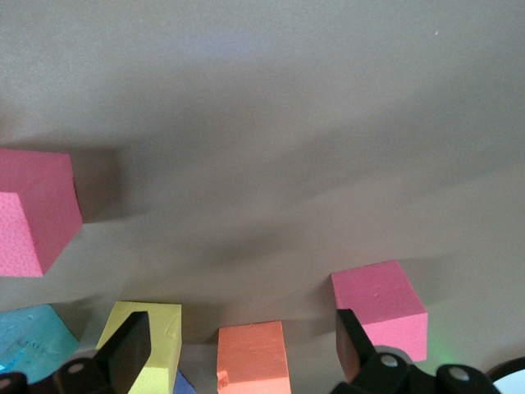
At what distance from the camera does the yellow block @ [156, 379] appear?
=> 250 mm.
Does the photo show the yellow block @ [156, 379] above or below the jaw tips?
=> Below.
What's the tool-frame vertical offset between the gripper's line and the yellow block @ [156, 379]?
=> Down: 94 mm.
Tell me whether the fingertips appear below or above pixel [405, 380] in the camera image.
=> Above.
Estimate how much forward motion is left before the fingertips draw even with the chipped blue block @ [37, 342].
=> 99 mm.
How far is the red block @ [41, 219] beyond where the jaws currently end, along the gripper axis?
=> 36 mm.
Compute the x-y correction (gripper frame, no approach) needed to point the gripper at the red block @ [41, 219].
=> Left: 126 mm, up: 43 mm.
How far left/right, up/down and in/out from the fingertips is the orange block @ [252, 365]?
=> Right: 1 mm, down: 99 mm, forward: 102 mm.
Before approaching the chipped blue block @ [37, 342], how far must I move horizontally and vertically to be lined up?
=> Left: 182 mm, down: 75 mm.
